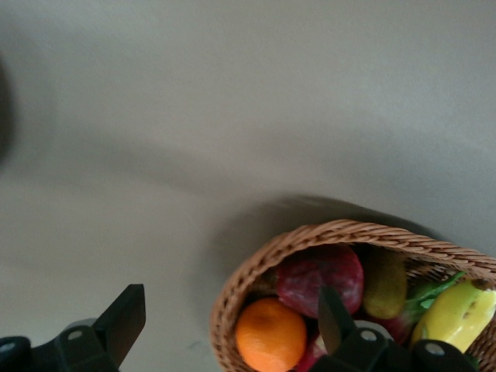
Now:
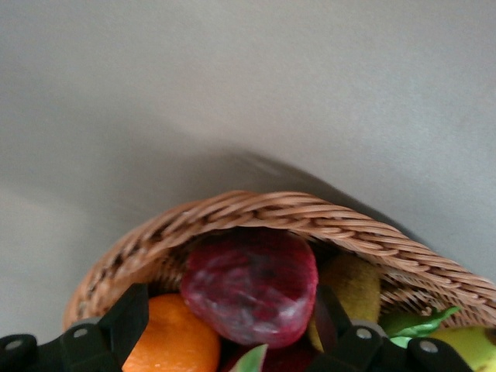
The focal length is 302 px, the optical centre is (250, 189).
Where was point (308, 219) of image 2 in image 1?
[349, 234]
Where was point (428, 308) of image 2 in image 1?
[445, 276]
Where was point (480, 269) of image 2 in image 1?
[478, 241]
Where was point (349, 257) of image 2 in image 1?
[379, 251]
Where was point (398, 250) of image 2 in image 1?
[409, 242]
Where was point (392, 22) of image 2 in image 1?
[376, 99]
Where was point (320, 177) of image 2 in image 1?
[349, 201]
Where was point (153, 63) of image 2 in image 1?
[231, 154]
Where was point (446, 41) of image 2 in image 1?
[413, 102]
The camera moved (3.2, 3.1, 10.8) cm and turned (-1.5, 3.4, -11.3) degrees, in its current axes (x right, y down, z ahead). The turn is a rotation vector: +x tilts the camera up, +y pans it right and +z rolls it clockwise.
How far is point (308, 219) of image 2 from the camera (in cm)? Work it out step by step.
Same point in image 1: (349, 234)
Lens distortion: small
With the camera's turn undone = (349, 234) rotated by (1.5, -3.4, 11.3) degrees = (320, 242)
Shift in y = 242 - 219 = 23 px
Pixels from centre = 242 - 189 = 53 px
Depth = (focal length * move down - pixels from centre * move ahead) / shift = (302 * 3.1 - 53 * 10.8) / 23 = (936.2 - 572.4) / 23 = 363.8 / 23 = 15.8 cm
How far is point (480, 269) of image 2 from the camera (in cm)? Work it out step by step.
Same point in image 1: (478, 241)
Lens distortion: small
With the camera's turn undone = (478, 241) rotated by (1.5, -3.4, 11.3) degrees = (437, 271)
Shift in x = 437 - 480 = -43 px
Pixels from centre = 437 - 250 = 187 px
Depth = (focal length * move right - pixels from centre * move ahead) / shift = (302 * 3.2 - 187 * 10.8) / (-43) = (966.4 - 2019.6) / (-43) = -1053.2 / (-43) = 24.5 cm
